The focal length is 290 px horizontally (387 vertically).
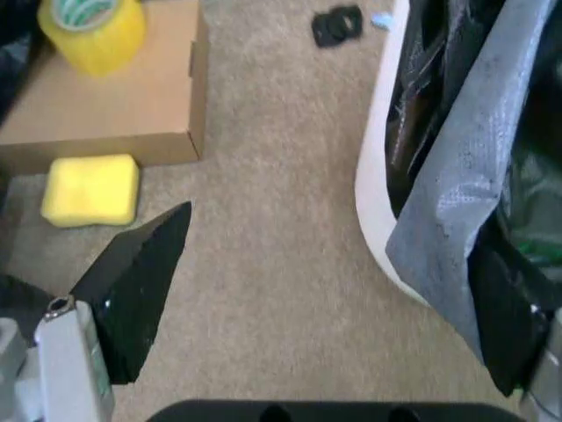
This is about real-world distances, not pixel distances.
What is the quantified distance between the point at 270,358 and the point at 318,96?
0.972 ft

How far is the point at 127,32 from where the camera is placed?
0.393 m

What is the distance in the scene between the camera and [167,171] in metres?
0.413

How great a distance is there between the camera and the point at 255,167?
1.347 ft

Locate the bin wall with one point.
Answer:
(378, 176)

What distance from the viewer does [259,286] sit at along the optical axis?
358mm

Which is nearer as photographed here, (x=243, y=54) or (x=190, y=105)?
(x=190, y=105)

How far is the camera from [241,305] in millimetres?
352

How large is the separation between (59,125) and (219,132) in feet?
0.694

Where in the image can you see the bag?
[452,198]

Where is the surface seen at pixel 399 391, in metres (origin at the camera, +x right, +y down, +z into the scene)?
(0.135, 0.151, 0.318)

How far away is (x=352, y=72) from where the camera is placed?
0.459m

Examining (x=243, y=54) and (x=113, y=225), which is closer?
(x=113, y=225)

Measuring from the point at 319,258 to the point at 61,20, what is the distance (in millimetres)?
407

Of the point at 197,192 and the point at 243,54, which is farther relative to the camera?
the point at 243,54

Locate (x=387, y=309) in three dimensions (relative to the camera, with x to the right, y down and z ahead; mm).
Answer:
(131, 88, 346)

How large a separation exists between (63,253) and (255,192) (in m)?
0.266

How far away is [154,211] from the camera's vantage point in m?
0.393

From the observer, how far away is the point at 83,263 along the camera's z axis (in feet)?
1.223
